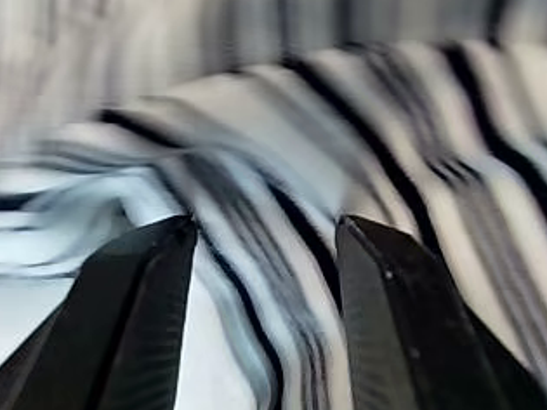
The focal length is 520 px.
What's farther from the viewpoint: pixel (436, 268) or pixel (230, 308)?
pixel (230, 308)

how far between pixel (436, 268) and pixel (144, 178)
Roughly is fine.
0.07 meters

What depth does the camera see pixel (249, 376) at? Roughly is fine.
0.11 meters

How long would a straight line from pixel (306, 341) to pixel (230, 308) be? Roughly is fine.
0.02 meters

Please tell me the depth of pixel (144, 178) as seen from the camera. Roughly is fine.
0.12 meters

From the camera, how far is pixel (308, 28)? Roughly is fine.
0.12 meters

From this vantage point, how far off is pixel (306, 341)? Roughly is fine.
0.11 meters

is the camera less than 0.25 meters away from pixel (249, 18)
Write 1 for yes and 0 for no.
1

